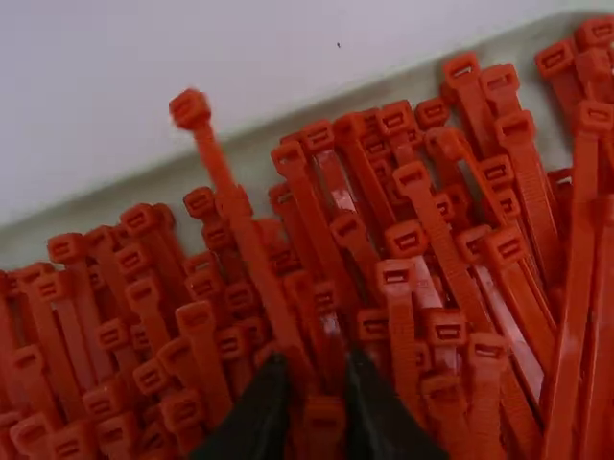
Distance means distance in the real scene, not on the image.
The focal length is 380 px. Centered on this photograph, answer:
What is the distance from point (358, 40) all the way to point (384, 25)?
0.011 m

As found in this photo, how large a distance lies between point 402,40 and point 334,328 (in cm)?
10.2

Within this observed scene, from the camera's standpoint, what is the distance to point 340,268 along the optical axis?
0.105 metres

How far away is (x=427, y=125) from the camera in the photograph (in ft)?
0.381

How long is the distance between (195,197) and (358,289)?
5.9 centimetres

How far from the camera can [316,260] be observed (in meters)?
0.110

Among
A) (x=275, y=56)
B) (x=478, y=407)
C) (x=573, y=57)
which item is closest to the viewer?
(x=478, y=407)

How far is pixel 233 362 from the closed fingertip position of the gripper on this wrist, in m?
0.023

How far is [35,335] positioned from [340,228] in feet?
0.334

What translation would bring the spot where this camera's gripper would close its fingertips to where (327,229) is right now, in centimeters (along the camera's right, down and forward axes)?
(0.3, -3.6, 1.3)

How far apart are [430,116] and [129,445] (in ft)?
0.413

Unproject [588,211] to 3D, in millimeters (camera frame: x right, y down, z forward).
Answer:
(70, -6, 95)

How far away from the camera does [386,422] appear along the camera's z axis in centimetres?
6.7

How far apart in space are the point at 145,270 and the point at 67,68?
3.54 inches

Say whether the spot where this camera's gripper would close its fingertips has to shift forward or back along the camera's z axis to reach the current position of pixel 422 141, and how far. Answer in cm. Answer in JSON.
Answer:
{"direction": "forward", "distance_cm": 1.9}

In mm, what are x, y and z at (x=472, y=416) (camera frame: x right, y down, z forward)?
(37, 43, 87)

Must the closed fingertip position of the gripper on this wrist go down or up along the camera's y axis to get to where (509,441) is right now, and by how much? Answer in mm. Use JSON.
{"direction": "down", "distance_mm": 17}

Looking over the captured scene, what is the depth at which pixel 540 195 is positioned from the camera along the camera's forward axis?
10.0 cm

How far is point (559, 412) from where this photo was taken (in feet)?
0.293

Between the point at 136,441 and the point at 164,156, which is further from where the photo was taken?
the point at 164,156

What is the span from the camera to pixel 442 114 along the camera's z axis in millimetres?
115

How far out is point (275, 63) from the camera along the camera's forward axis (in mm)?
134

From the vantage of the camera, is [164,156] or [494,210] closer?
[494,210]

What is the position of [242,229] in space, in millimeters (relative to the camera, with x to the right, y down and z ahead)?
(-19, -1, 97)

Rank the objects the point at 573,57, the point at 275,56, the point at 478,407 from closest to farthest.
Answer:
the point at 478,407 → the point at 573,57 → the point at 275,56

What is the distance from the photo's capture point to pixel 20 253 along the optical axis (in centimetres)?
12.2
